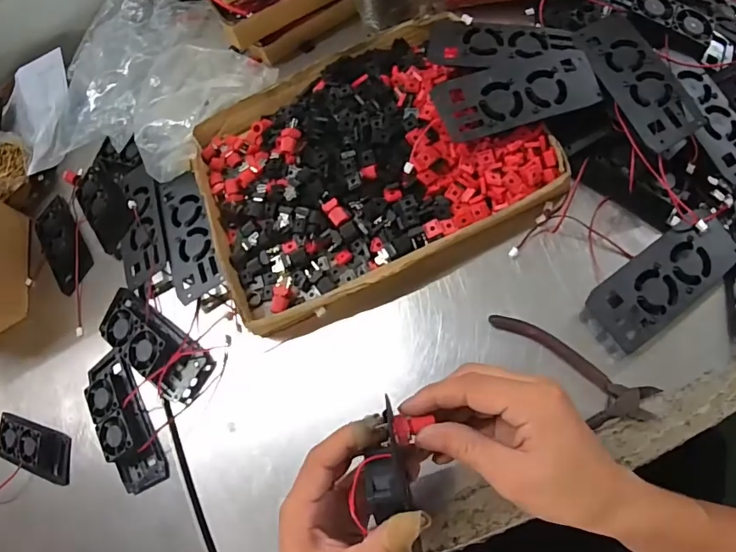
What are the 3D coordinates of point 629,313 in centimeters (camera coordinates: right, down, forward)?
(20.4, 2.7, 37.1)

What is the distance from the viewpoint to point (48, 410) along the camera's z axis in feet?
1.63

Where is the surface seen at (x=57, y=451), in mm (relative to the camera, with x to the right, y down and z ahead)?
(-343, 184, 472)

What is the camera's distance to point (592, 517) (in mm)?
245

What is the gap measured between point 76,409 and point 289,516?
334 mm

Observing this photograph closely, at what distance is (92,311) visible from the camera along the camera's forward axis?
0.52 m

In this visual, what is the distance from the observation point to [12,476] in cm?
47.9

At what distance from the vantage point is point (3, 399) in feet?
1.70

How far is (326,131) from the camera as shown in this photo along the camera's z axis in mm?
464

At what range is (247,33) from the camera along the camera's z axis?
0.52 metres

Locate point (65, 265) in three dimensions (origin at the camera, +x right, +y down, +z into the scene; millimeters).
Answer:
(-351, -18, 532)

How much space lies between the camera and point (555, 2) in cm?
48.6

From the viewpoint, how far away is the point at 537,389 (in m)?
0.26
